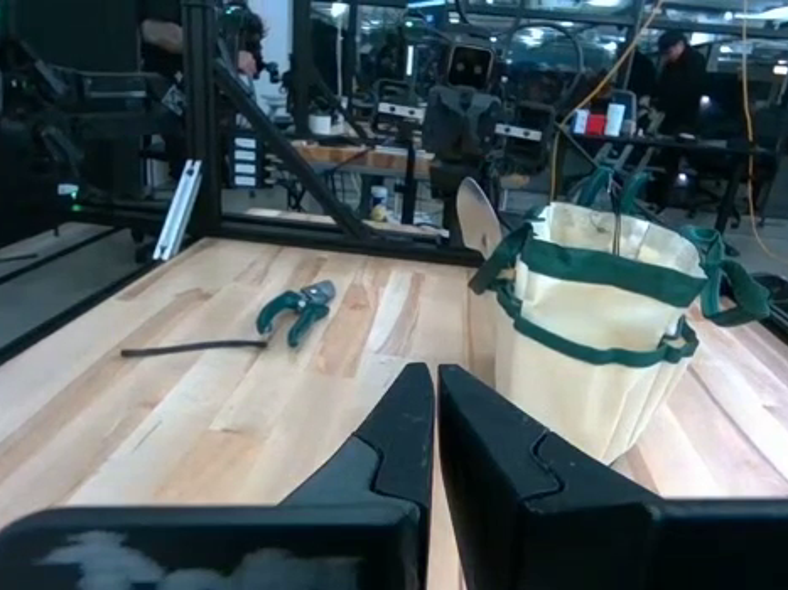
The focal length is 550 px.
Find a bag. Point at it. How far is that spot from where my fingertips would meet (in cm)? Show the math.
Where the fingertips would meet: pixel (445, 395), depth ~ 10.9 cm
Bag: pixel (594, 334), depth ~ 32.6 cm
Forward = object depth - fingertip depth = 32.6 - 10.9 = 21.7 cm
Right of the fingertips ~ 11.0 cm
Down from the fingertips ~ 0.1 cm
Distance = sqrt(forward**2 + right**2 + down**2) = sqrt(21.7**2 + 11.0**2 + 0.1**2) = 24.3 cm
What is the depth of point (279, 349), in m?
0.495
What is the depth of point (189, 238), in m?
0.763
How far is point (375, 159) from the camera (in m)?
1.707
